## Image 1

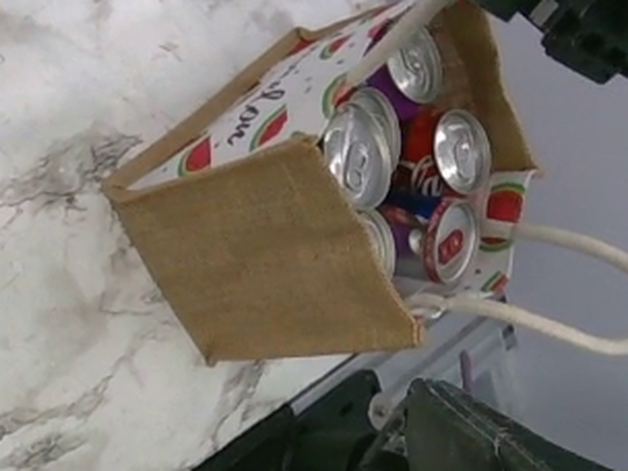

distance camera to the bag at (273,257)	44.1 cm
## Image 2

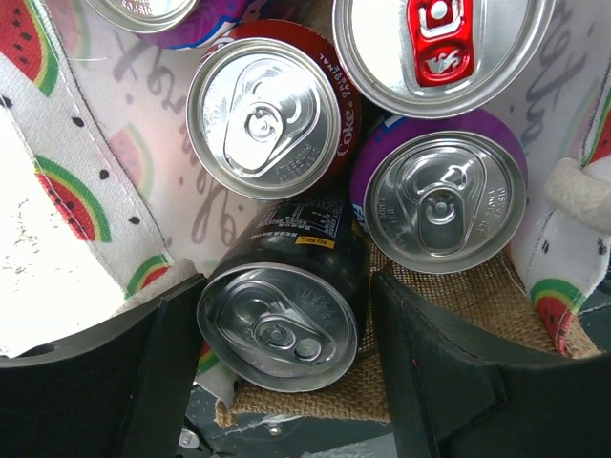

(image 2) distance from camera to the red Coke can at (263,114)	12.6 cm
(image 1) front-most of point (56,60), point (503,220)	point (56,60)
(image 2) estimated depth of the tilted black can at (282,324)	11.6 cm
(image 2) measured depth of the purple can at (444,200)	12.8 cm
